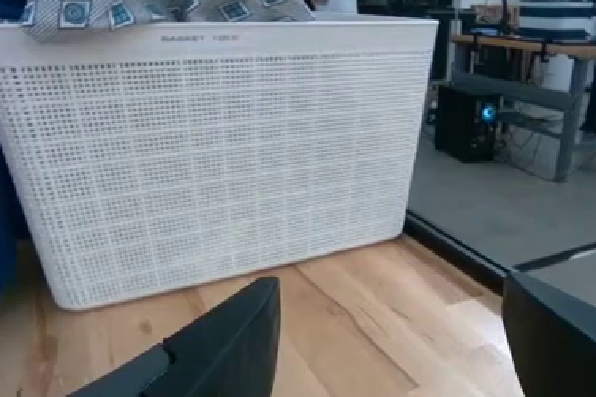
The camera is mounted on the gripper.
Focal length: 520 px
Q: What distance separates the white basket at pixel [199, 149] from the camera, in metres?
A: 0.39 metres
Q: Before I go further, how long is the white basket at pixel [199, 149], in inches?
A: 13 inches
